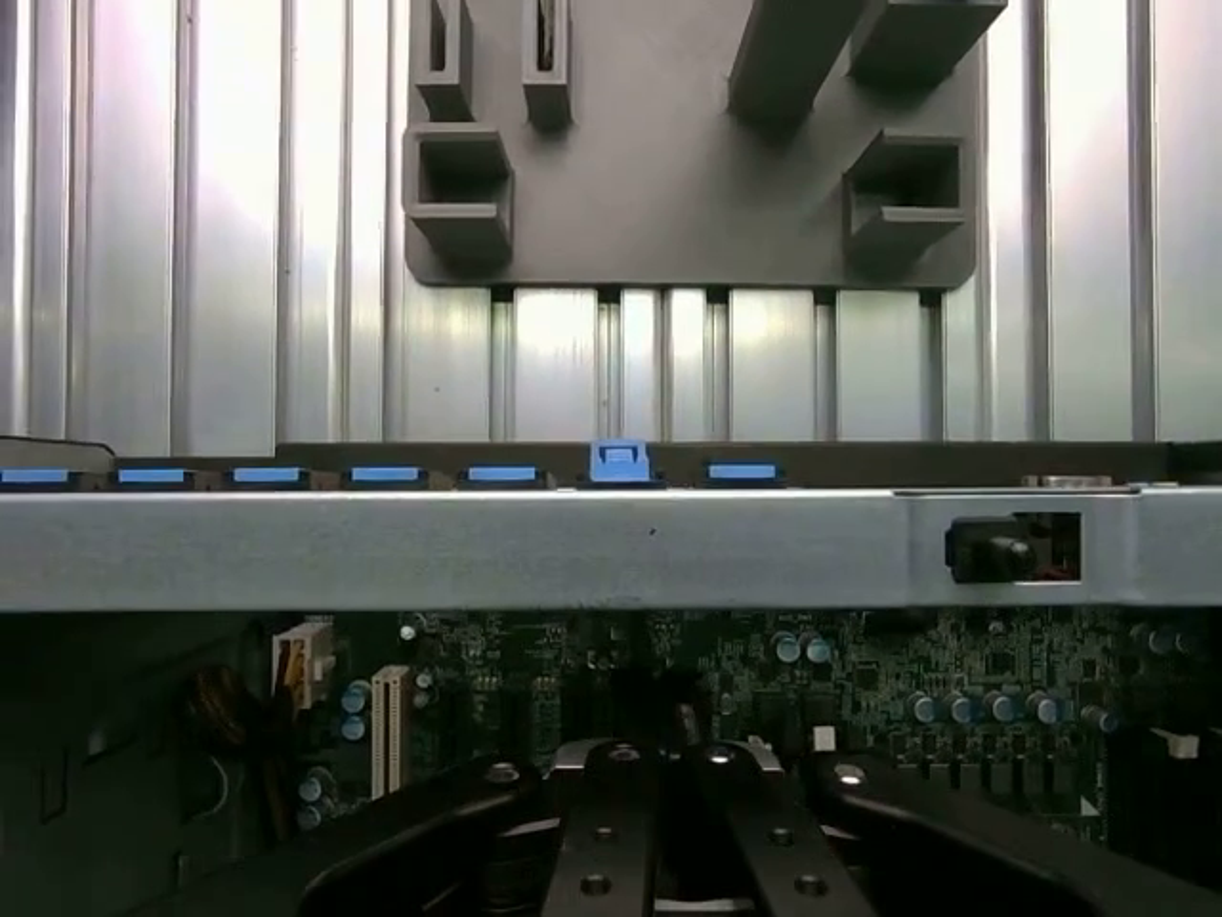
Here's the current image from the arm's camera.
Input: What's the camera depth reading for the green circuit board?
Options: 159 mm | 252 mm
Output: 252 mm
